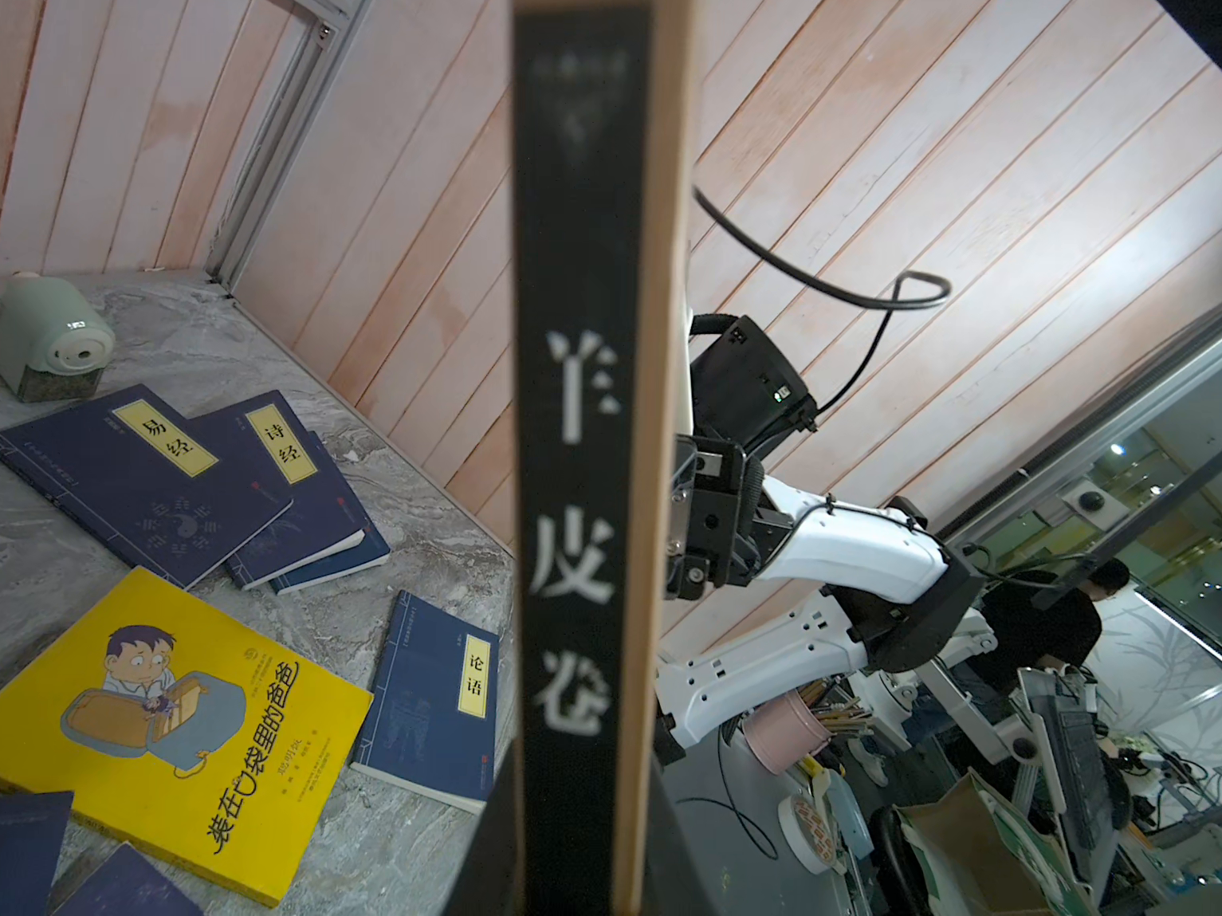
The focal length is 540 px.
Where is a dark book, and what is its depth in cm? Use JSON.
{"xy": [171, 499], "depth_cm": 47.1}
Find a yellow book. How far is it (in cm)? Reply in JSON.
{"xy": [198, 761], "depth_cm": 36.5}
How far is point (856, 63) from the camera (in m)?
0.610
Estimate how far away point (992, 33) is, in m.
0.581
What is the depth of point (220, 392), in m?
0.615
